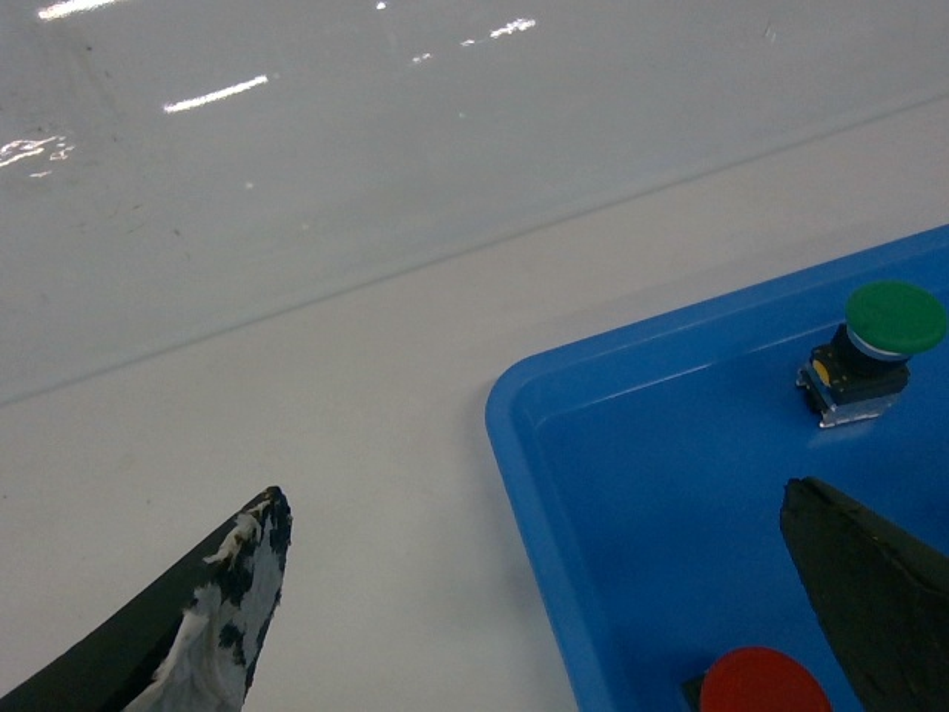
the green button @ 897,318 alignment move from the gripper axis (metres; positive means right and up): 0.166, -0.037
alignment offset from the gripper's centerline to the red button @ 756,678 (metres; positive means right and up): 0.076, -0.107
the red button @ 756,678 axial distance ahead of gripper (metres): 0.037
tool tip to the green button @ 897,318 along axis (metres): 0.152
